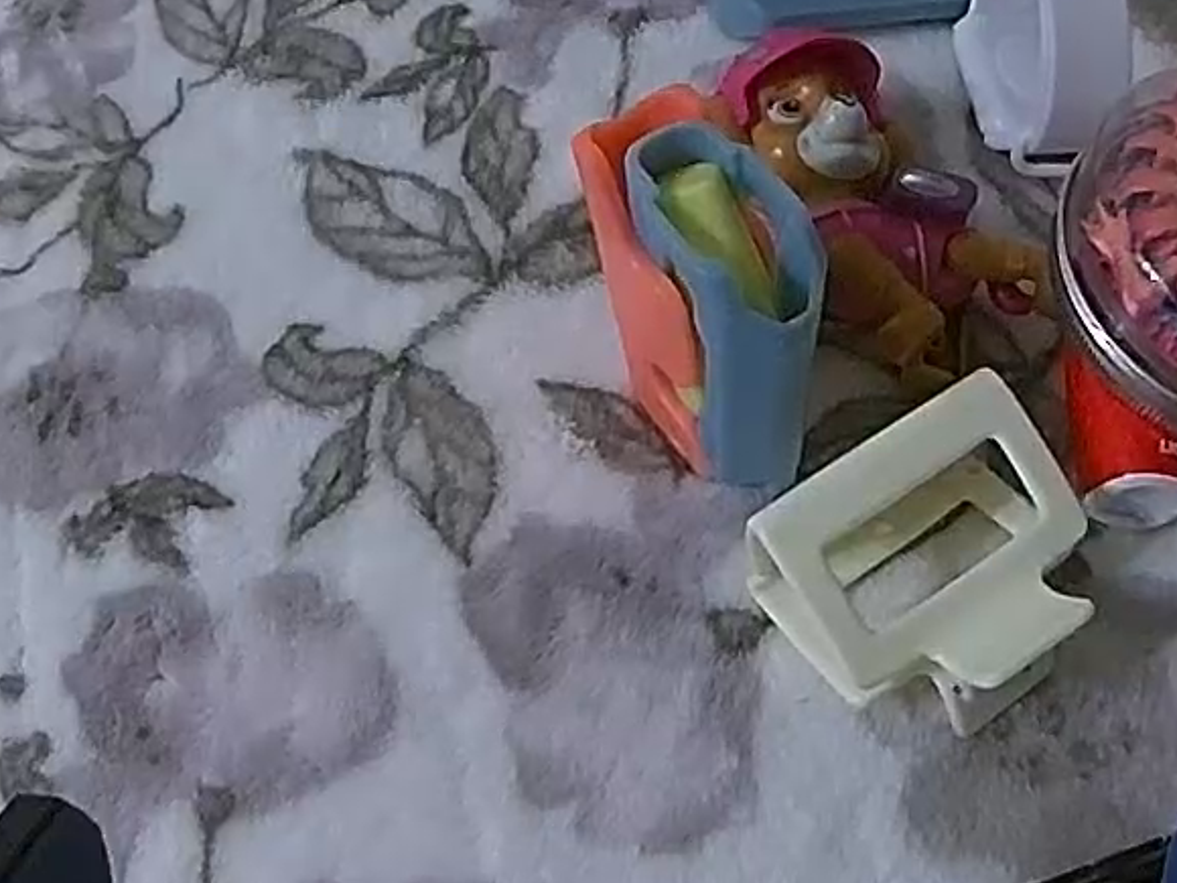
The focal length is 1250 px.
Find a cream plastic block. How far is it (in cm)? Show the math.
Location: (979, 636)
Opposite edges: (807, 658), (1070, 488)
Span in pixels = sqrt((1070 - 807)^2 + (658 - 488)^2) = 313 px
Physical span ≈ 5.3 cm
Distance from the camera = focal length * physical span / span in pixels = 1250 * 5.3 / 313 = 21.2 cm
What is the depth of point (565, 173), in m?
0.27
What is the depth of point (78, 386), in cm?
25.7
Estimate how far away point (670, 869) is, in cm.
20.4
